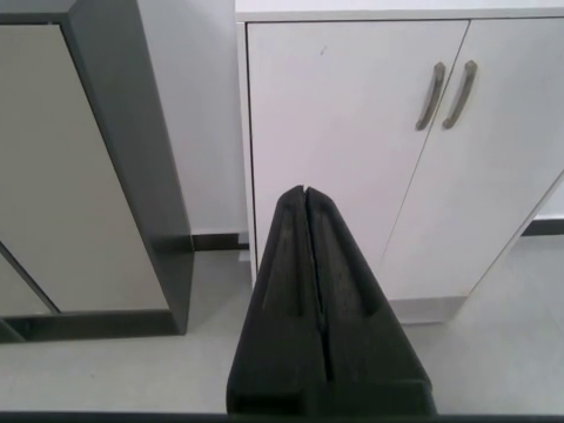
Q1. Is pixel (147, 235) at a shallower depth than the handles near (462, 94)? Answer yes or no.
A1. no

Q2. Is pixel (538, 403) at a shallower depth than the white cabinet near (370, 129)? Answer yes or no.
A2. no

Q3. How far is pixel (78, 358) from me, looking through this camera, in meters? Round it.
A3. roughly 0.97 m

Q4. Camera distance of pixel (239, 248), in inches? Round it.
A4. roughly 48 in

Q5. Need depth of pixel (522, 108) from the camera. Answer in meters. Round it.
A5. roughly 0.55 m

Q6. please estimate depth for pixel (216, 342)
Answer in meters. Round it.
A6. roughly 1.02 m

